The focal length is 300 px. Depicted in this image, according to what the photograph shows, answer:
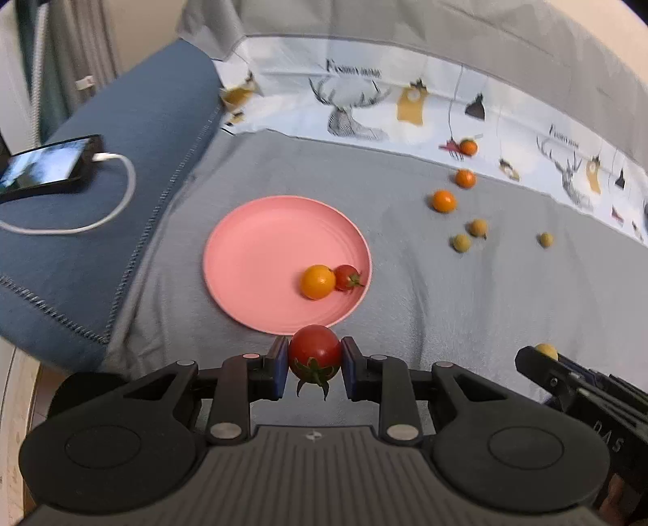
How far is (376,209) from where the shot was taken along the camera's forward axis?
1.458 feet

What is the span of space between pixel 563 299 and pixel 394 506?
20.85 inches

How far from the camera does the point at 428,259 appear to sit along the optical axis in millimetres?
397

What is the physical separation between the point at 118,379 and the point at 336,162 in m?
0.459

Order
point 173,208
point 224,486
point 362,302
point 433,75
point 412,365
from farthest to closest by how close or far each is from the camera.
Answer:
point 433,75
point 173,208
point 362,302
point 412,365
point 224,486

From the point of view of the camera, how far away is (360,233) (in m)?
0.379

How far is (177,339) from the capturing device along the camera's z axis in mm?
296

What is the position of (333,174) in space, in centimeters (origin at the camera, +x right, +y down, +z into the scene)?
(2.7, -15.7, 47.8)

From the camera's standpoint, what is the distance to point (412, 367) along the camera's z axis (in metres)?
0.312

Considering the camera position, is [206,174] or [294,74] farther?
[294,74]

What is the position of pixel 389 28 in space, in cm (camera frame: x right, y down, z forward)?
(14.9, -49.7, 45.5)

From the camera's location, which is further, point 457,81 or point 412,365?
point 457,81

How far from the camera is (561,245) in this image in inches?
17.55

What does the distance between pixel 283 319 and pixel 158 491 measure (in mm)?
291

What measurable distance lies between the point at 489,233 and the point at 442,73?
1.248 feet

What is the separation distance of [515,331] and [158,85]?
638 millimetres

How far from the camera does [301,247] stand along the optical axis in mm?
382

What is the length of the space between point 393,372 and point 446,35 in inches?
27.05

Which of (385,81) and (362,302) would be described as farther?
(385,81)

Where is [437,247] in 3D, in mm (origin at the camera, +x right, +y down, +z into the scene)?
(175, -34, 413)

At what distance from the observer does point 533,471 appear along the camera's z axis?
38 millimetres

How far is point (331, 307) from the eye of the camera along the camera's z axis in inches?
13.39

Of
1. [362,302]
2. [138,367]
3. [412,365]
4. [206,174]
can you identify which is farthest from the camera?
[206,174]
